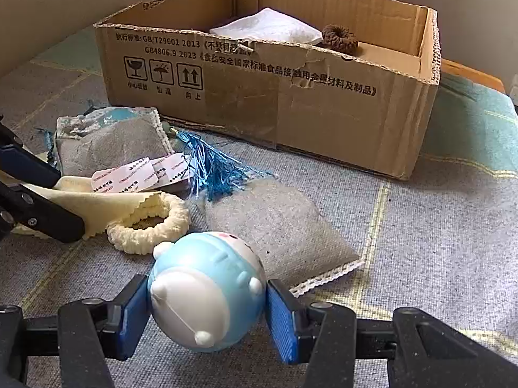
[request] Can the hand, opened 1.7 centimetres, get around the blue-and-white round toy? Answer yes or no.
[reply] No.
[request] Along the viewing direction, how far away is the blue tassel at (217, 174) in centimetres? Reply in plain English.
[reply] The blue tassel at (217, 174) lies at roughly 23.6 centimetres from the camera.
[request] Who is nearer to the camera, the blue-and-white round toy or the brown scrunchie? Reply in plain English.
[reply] Between the blue-and-white round toy and the brown scrunchie, the one more in the foreground is the blue-and-white round toy.
